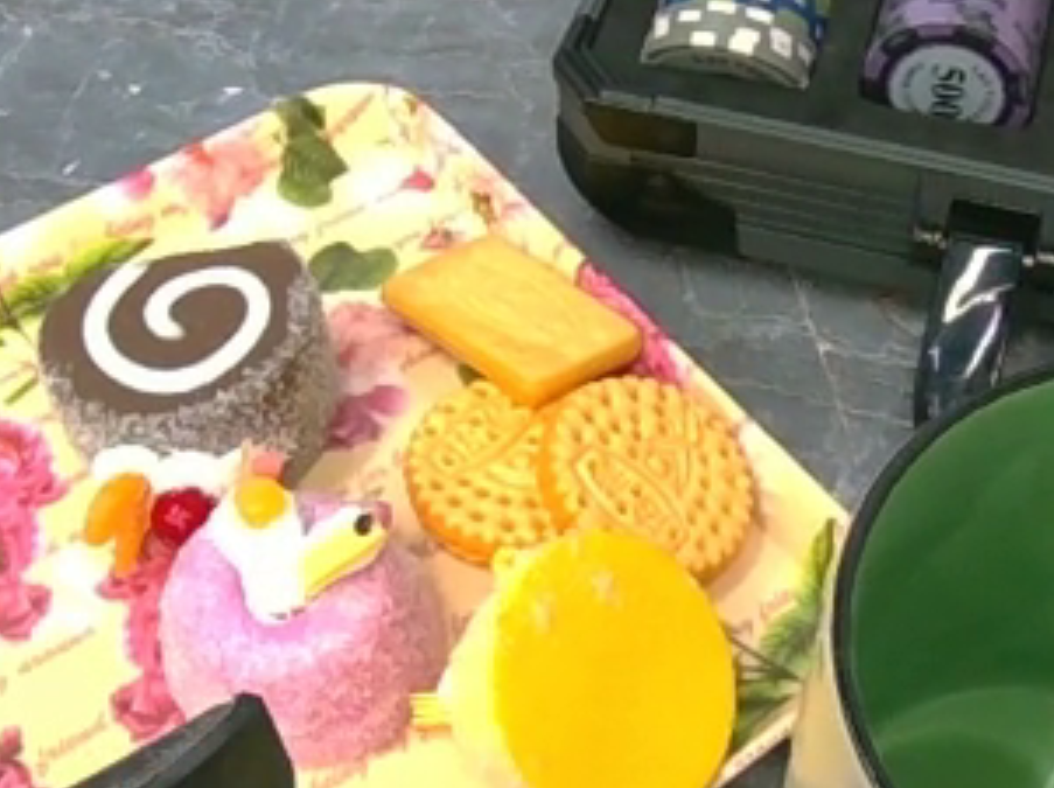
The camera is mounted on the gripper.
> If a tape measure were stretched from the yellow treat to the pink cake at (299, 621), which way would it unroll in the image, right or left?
left
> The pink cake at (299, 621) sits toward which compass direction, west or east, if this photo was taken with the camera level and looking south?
east
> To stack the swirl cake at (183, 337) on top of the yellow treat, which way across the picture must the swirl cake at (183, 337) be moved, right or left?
right
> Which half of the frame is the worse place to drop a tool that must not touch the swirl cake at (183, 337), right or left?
left
